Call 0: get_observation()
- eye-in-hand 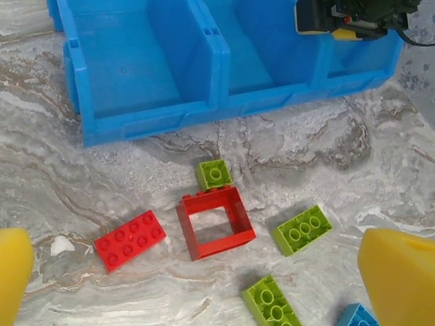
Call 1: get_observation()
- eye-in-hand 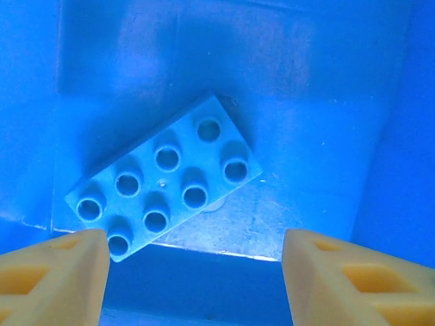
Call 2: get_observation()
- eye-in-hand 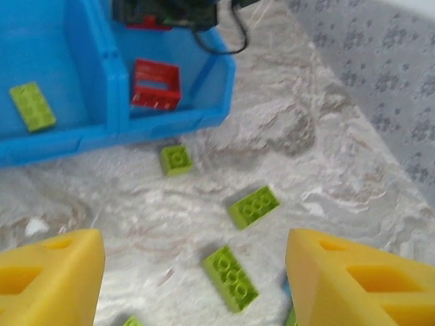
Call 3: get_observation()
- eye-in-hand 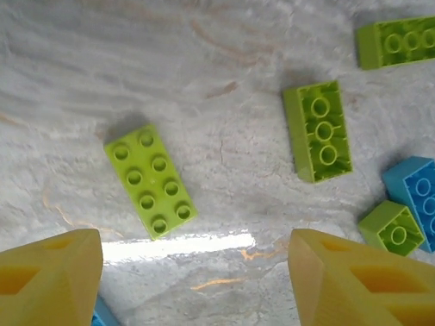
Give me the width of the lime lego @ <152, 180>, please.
approximately 31 millimeters
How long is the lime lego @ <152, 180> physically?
approximately 63 millimeters
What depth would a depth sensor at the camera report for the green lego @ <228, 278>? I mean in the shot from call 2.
approximately 372 millimeters
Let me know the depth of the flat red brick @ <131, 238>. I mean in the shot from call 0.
approximately 325 millimeters
